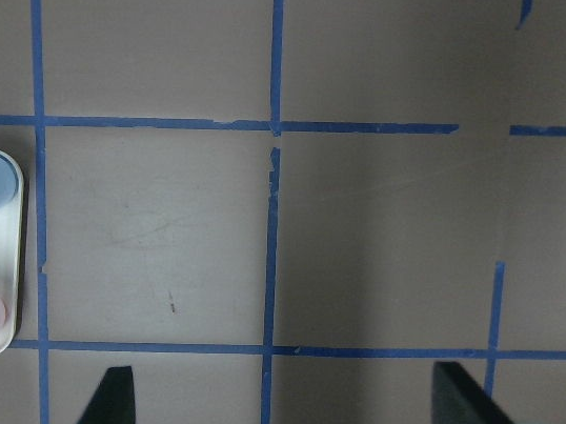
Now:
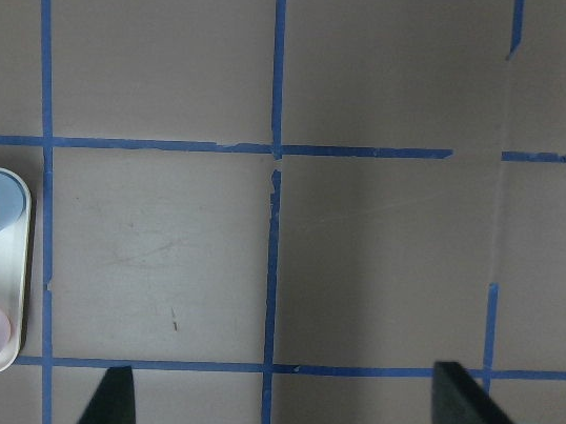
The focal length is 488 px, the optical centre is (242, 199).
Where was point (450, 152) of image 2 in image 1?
[457, 126]
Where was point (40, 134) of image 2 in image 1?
[31, 113]
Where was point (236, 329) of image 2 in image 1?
[235, 311]
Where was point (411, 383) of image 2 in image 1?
[414, 364]
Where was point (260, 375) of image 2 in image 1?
[260, 357]
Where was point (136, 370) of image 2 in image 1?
[134, 355]
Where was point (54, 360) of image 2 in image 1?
[50, 343]
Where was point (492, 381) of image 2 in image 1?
[498, 361]
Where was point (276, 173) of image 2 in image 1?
[275, 150]
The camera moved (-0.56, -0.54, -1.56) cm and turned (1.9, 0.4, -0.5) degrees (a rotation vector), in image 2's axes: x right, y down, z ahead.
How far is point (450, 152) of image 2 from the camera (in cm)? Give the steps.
Match in image 1: (457, 126)
Lens distortion: small
Corrected for the turn = (457, 126) rotated by (-1.9, -0.4, 0.5) degrees = (453, 145)
Parallax in y = 145 - 152 = -7 px, too small to triangulate
Estimated depth: about 51.7 cm
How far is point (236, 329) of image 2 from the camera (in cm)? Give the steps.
Match in image 1: (235, 311)
Lens distortion: small
Corrected for the turn = (235, 311) rotated by (-1.9, -0.4, 0.5) degrees = (230, 328)
Parallax in x = 230 - 236 = -6 px, too small to triangulate
Estimated depth: about 53.4 cm
